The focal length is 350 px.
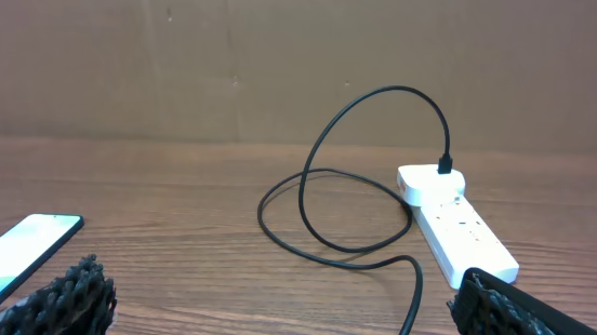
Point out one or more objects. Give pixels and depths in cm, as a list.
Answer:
- socket (453, 226): 37.0 cm
- charger (429, 185): 39.9 cm

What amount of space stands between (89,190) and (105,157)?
0.113m

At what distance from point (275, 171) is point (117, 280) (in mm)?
264

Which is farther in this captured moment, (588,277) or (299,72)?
(299,72)

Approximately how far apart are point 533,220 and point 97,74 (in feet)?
2.338

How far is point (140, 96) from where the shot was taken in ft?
2.069

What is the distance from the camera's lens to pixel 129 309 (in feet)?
1.027

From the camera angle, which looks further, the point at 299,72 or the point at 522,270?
the point at 299,72

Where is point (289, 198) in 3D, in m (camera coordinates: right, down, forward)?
(-0.013, 0.041, 0.473)

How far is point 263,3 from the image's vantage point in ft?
1.762

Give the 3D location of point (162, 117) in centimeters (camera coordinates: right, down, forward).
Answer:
(-25.3, -9.4, 64.5)

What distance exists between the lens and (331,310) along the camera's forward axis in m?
0.311

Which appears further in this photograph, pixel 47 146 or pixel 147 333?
pixel 47 146

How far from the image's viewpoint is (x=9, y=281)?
331 millimetres

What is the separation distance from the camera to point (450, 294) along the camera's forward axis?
0.324 metres

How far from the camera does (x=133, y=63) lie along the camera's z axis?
1.980ft

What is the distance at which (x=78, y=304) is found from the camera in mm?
78

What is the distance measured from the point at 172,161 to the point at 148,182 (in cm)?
6.8
